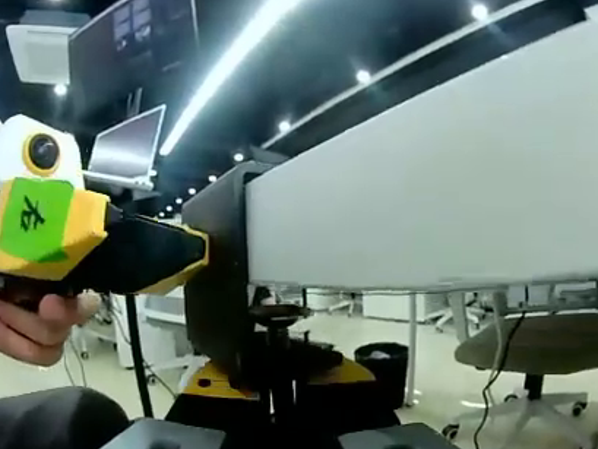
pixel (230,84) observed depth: 3.47 m
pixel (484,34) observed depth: 2.46 m
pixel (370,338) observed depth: 2.45 m
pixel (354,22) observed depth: 2.53 m
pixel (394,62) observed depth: 3.03 m
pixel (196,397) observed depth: 0.07 m
